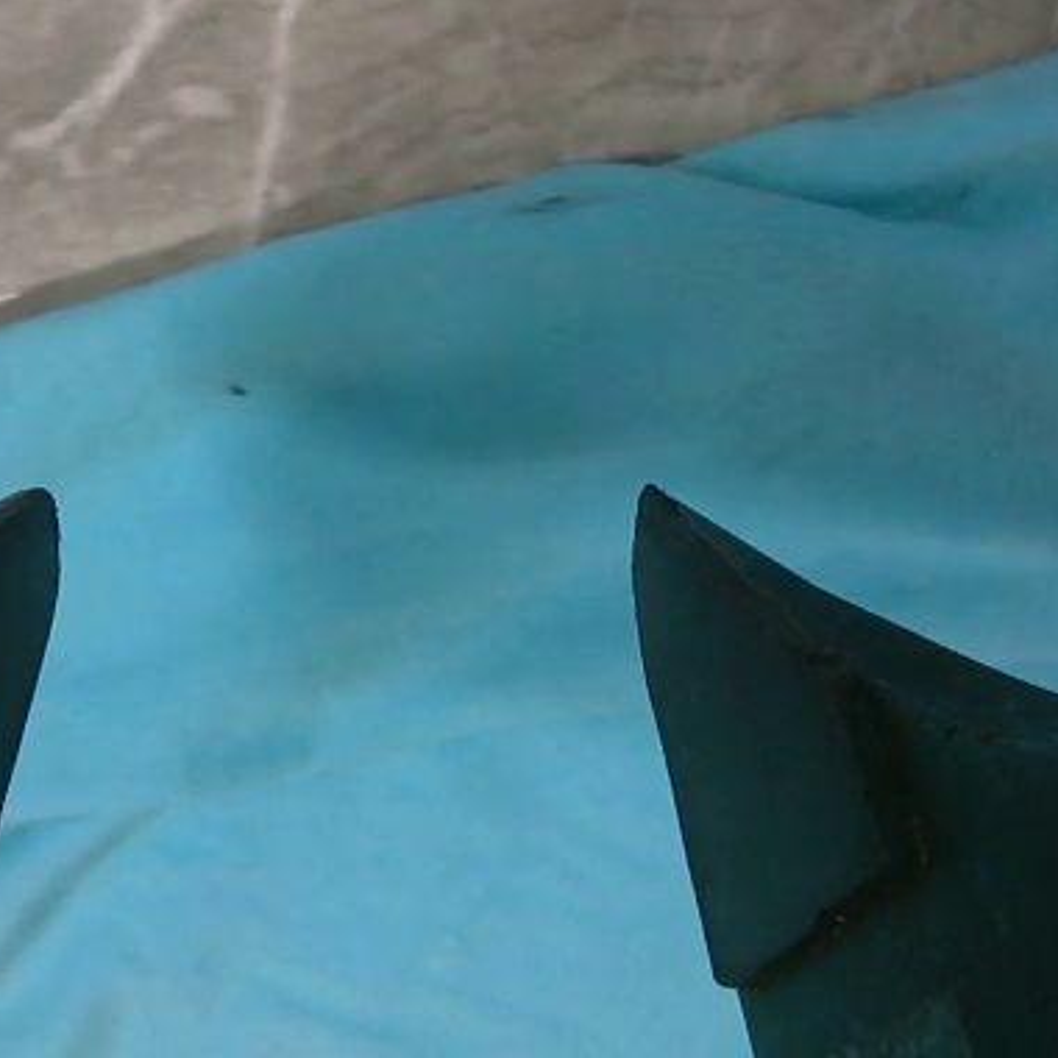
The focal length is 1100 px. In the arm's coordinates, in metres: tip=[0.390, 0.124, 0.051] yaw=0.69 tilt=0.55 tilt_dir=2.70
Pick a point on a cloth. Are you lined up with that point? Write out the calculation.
Cloth: at (341, 806)
Going straight down, the gripper lands at: (399, 422)
Gap right in the picture ≈ -0.012 m
Gap up in the picture ≈ -0.085 m
Picture right, in the arm's axes = (cos(yaw), sin(yaw)) = (cos(0.69), sin(0.69)) = (0.771, 0.637)
Picture up, in the arm's axes = (-sin(yaw), cos(yaw)) = (-0.637, 0.771)
Move = gap right * picture right + gap up * picture up = -0.012 * (0.771, 0.637) + (-0.085) * (-0.637, 0.771) = (0.045, -0.073) m
Goal = tip + move = (0.390, 0.124) + (0.045, -0.073) = (0.435, 0.051) m
Distance to move = sqrt(0.045^2 + (-0.073)^2) = 0.086 m
Lined up (within 0.02 m)? 0.086 >= 0.02, so no
